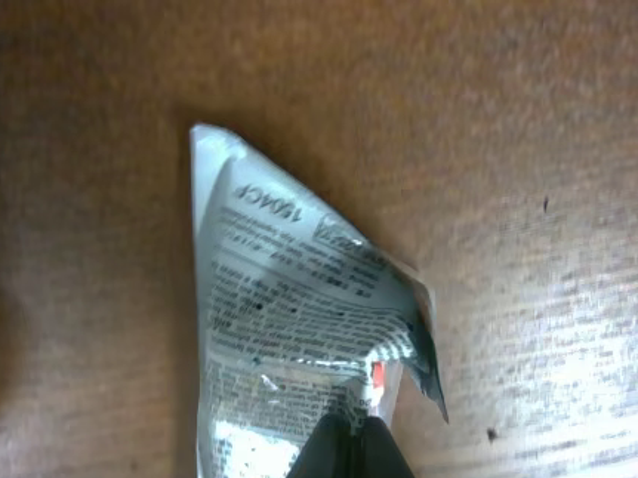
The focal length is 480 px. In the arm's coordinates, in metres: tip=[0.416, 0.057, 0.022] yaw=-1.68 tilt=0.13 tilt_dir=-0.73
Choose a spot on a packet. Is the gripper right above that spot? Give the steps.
Packet: at (316, 311)
Going straight down, the gripper lands at: (342, 384)
Gap right in the picture ~ -0.006 m
Gap up in the picture ~ 0.018 m
Picture right, in the arm's axes = (cos(yaw), sin(yaw)) = (cos(-1.68), sin(-1.68)) = (-0.109, -0.994)
Picture up, in the arm's axes = (-sin(yaw), cos(yaw)) = (0.994, -0.109)
Move = gap right * picture right + gap up * picture up = -0.006 * (-0.109, -0.994) + 0.018 * (0.994, -0.109) = (0.019, 0.004) m
New position = tip + move = (0.416, 0.057) + (0.019, 0.004) = (0.435, 0.061) m
Distance to move = sqrt(0.019**2 + 0.004**2) = 0.019 m
Lined up (within 0.02 m)? 0.019 < 0.02, so yes
